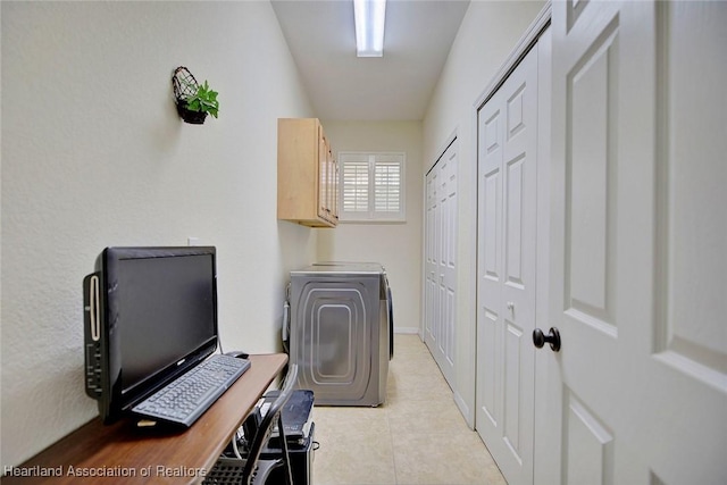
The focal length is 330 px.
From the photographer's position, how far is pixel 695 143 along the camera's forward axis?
522 millimetres

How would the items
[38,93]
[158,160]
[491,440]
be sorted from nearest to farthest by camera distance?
1. [38,93]
2. [158,160]
3. [491,440]

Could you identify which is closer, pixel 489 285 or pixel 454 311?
pixel 489 285

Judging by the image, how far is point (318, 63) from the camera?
322cm

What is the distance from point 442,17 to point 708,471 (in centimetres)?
292

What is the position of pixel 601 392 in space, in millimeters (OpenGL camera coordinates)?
(531, -334, -740)

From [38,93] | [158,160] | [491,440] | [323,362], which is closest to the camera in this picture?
[38,93]

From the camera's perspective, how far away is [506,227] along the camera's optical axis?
171 cm

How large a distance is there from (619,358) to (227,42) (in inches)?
81.3

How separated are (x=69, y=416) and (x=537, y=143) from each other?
68.6 inches

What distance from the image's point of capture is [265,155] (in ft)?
7.66

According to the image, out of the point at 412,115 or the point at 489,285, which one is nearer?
the point at 489,285

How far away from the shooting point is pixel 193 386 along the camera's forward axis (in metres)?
0.94

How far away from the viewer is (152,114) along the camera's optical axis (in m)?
1.12

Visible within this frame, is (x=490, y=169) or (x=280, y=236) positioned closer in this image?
(x=490, y=169)

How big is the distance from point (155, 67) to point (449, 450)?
237cm

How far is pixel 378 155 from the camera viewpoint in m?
4.72

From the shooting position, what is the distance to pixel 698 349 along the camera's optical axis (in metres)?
0.51

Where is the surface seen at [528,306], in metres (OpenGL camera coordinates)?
(0.72, -0.28, -1.44)

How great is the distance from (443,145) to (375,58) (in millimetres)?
1038

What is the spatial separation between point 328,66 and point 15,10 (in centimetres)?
290

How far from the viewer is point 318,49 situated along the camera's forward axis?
2.99m

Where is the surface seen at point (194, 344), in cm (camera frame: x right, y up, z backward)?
(-56, -34, -109)
